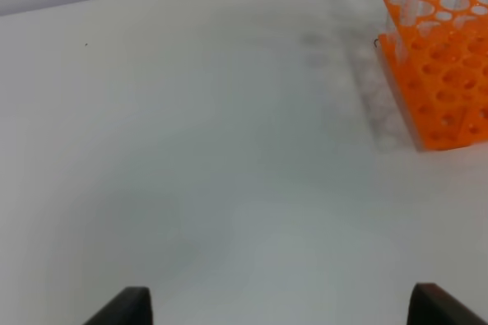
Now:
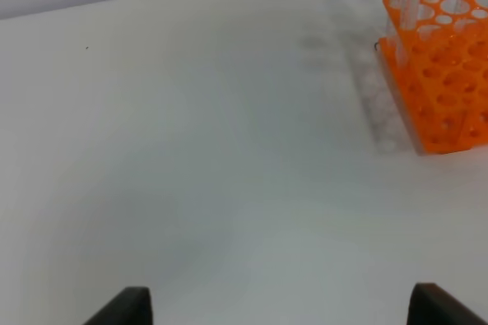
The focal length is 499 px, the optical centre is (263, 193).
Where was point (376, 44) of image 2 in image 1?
[376, 41]
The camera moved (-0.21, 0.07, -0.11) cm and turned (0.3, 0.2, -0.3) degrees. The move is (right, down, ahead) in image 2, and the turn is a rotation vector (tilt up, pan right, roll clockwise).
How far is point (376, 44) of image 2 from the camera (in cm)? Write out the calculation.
Match in image 1: (376, 41)
Lens distortion: small
Without the rotation = (376, 41) rotated by (-0.3, -0.2, 0.3) degrees = (375, 45)
Disparity in x = 375 - 376 = -1 px, too small to triangulate
Depth by eye ≈ 58.1 cm
